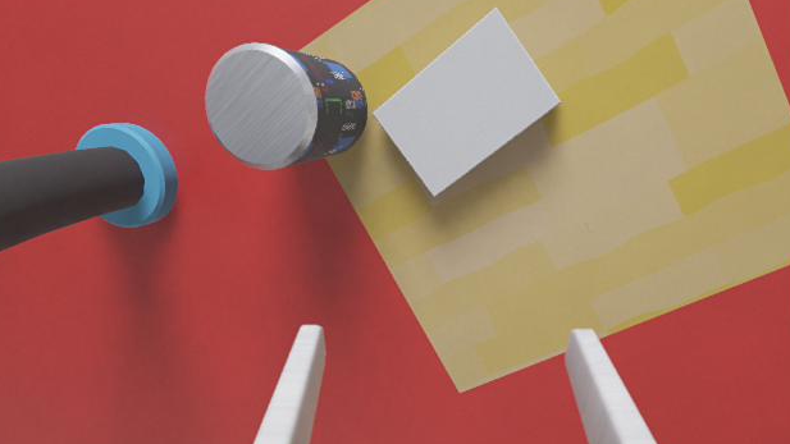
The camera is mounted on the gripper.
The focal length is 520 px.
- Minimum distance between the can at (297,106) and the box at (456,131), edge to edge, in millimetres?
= 10
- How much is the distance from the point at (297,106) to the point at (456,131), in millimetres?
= 120
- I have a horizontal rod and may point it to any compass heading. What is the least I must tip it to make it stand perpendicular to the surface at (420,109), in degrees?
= 90
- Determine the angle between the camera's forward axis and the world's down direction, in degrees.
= 19
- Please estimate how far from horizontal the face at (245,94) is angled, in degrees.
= 0
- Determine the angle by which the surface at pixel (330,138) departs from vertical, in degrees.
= 0
